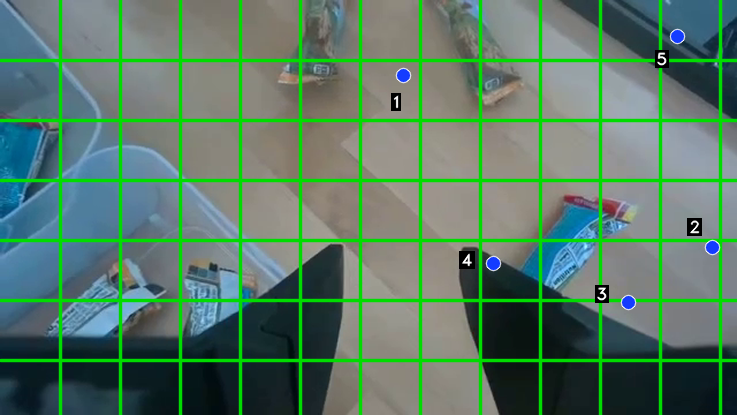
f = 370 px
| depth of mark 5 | 29.9 cm |
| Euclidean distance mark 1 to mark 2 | 24.6 cm |
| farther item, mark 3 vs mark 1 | mark 1 |
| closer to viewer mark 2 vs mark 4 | mark 4 |
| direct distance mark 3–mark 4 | 19.9 cm |
